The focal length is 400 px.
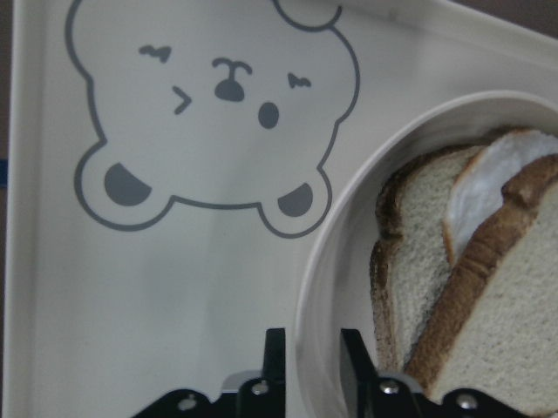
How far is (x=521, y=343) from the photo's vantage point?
0.199 metres

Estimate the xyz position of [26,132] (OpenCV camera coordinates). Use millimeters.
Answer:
(-89, -27, 140)

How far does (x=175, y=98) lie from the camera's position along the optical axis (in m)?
0.157

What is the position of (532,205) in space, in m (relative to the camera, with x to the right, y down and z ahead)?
(0.111, -0.002, 0.179)

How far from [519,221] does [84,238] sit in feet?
0.603

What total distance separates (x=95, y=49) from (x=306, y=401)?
172mm

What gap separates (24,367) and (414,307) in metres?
0.166

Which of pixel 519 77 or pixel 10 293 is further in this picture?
pixel 519 77

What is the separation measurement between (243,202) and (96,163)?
0.059 metres

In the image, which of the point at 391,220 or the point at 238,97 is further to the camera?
the point at 391,220

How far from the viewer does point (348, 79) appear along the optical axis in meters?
0.184

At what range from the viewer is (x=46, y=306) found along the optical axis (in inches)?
5.96

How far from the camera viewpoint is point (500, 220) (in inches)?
7.25

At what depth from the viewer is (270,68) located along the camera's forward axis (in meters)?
0.170

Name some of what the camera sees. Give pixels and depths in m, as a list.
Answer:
- bread (513, 331): 0.196 m

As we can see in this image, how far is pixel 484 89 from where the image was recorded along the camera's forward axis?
215mm

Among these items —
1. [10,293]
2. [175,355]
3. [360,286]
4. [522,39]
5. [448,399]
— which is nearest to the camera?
[448,399]

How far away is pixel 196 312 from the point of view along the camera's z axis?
0.174m
